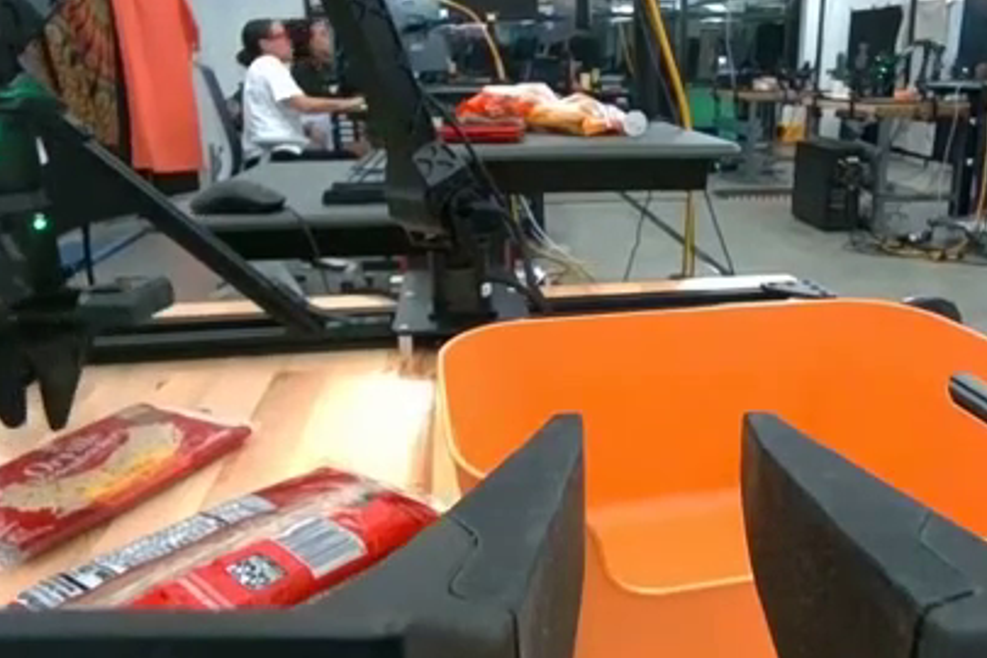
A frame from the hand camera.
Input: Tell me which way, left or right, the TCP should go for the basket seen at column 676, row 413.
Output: Right
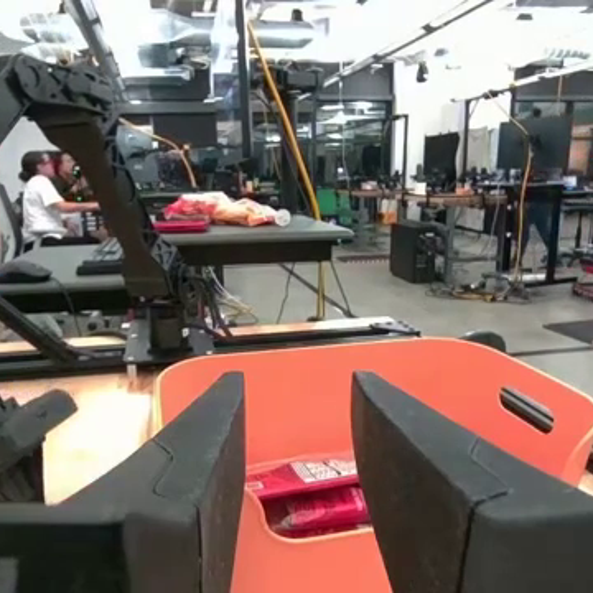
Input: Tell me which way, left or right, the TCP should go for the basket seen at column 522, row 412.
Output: Right
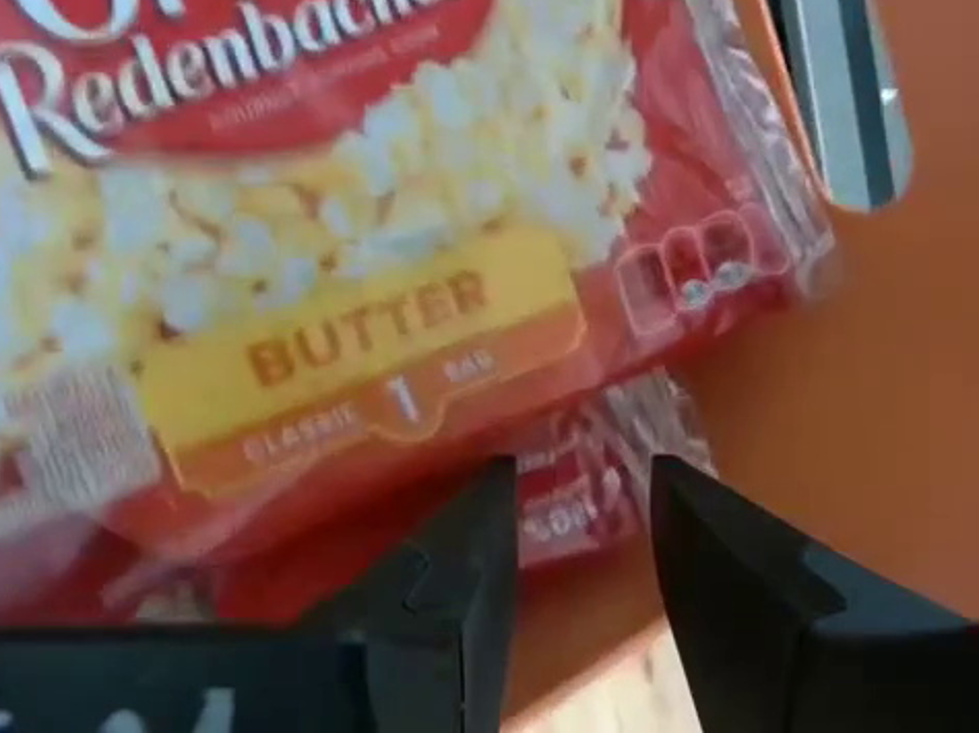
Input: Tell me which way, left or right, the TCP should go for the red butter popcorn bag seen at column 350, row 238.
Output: Left
